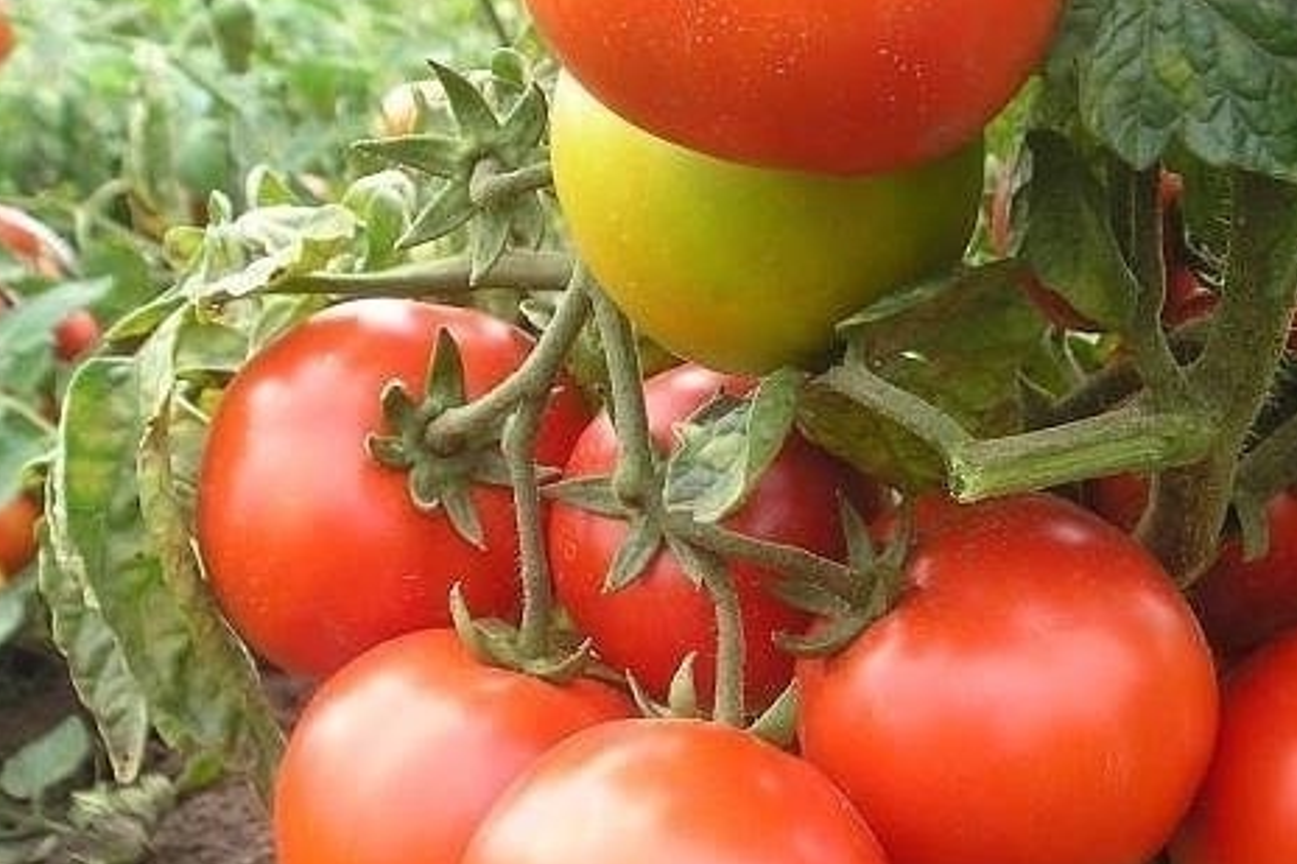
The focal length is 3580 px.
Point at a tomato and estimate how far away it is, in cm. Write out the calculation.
Location: (744, 239)
Opposite edges: (566, 216), (951, 261)
Apparent span = √((951 - 566)² + (261 - 216)²) = 388 px
Physical span ≈ 6.5 cm
Distance = focal length · physical span / apparent span = 3580 · 6.5 / 388 = 60.0 cm
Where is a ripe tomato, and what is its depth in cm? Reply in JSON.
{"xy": [1016, 708], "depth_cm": 60.4}
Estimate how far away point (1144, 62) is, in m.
0.556
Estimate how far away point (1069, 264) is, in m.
0.600
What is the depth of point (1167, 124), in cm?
55.8
